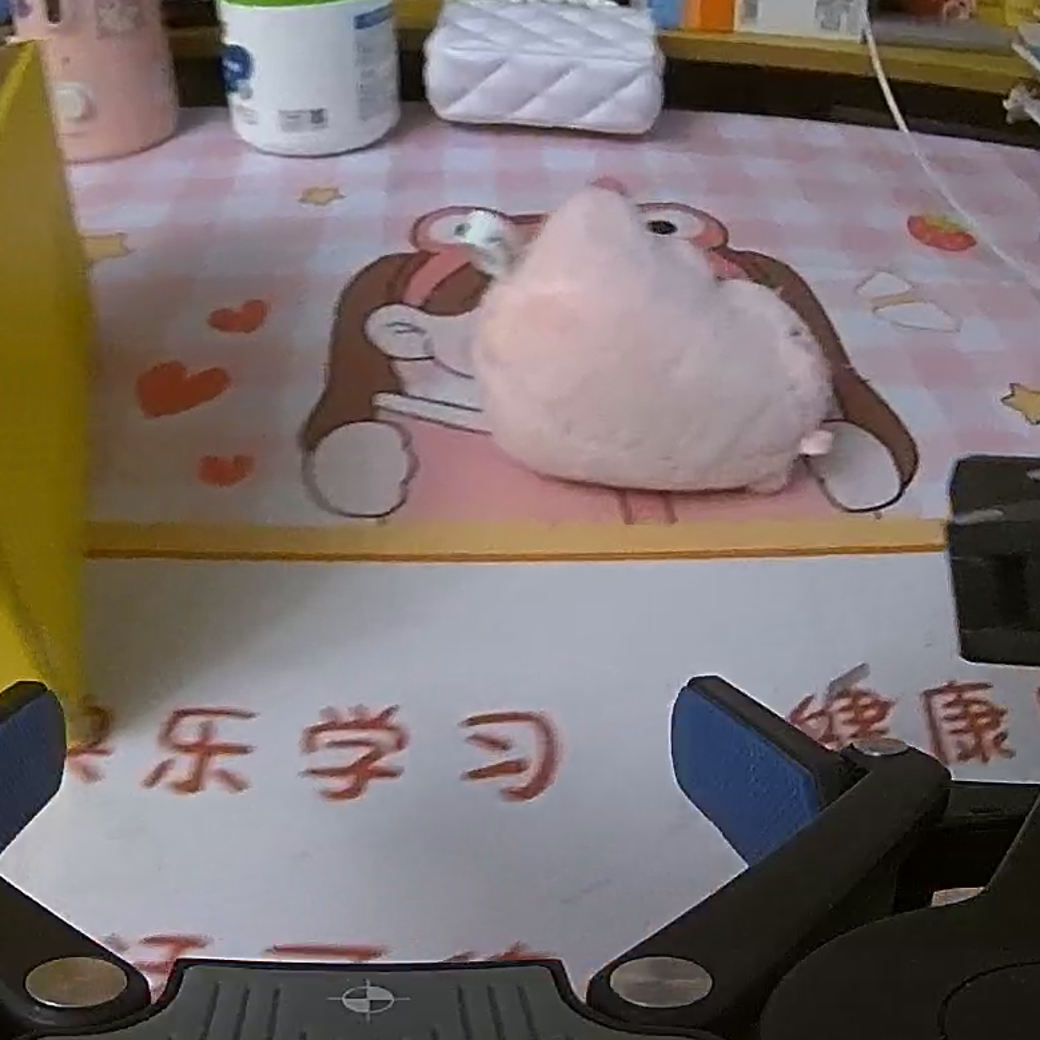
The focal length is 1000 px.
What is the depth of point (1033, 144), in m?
0.51
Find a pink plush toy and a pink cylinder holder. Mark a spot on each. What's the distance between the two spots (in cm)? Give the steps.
Pink plush toy: pixel (637, 358), depth ≈ 25.4 cm
Pink cylinder holder: pixel (90, 11), depth ≈ 46.7 cm
Offset across the image ≈ 29.6 cm
Depth offset = 46.7 - 25.4 = 21.3 cm
Distance = √(offset across the image² + depth offset²) = √(29.6² + 21.3²) = 36.5 cm
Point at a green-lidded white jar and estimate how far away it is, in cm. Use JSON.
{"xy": [310, 51], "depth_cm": 45.9}
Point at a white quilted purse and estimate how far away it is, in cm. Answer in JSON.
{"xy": [544, 58], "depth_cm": 47.1}
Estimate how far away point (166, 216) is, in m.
0.46
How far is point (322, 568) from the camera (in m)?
0.28
